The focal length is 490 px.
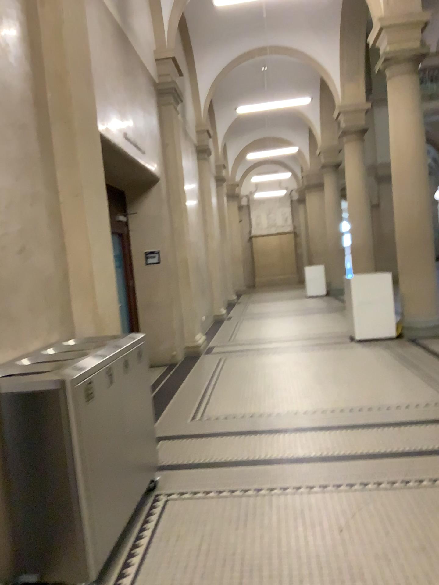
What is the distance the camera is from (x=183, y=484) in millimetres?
3189

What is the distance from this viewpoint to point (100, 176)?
147 inches

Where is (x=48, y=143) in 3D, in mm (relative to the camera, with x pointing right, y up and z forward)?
(-1196, 1019, 3406)

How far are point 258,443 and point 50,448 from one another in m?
2.08

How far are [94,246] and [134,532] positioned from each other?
1.91 meters

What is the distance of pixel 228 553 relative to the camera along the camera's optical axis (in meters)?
2.41

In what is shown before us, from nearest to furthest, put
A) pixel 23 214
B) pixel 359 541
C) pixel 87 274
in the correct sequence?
pixel 359 541 < pixel 23 214 < pixel 87 274

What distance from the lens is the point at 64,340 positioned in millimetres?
3275

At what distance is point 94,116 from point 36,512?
9.45 ft

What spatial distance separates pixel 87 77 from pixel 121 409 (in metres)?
2.57

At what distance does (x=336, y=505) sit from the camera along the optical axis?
109 inches

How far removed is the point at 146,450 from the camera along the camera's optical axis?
301 cm

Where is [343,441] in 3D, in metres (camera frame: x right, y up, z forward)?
(0.92, -1.13, 3.70)

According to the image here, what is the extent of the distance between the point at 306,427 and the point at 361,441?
1.73 feet

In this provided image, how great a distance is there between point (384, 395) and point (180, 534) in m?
2.65

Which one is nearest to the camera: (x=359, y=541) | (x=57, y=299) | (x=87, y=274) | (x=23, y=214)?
(x=359, y=541)

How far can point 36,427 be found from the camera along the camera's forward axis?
207 cm

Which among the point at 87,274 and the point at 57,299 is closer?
the point at 57,299

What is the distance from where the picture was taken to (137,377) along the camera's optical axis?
9.61 feet

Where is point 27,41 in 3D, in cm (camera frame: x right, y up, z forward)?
(-124, 161, 316)

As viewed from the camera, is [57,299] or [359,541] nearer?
[359,541]

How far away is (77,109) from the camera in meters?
3.64
